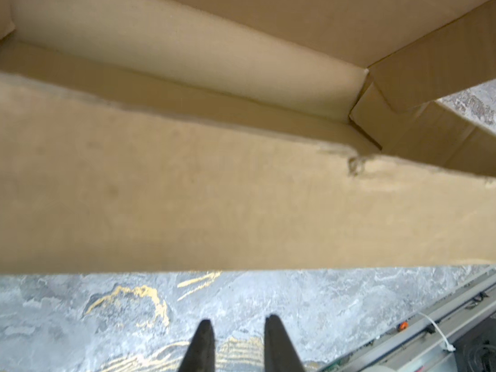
Question: What three-part shift, in the hand's frame, reaches the box @ [207, 22]? No need to be exact. Don't use digits.
Answer: nineteen millimetres to the left, seventy-four millimetres up, one hundred sixty-six millimetres forward

